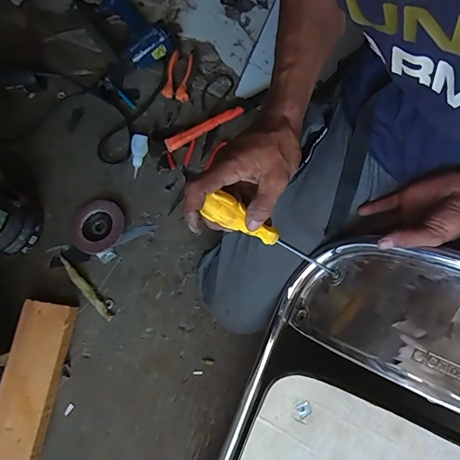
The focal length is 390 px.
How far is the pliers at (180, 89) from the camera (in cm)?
75.4
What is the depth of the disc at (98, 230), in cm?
68.6
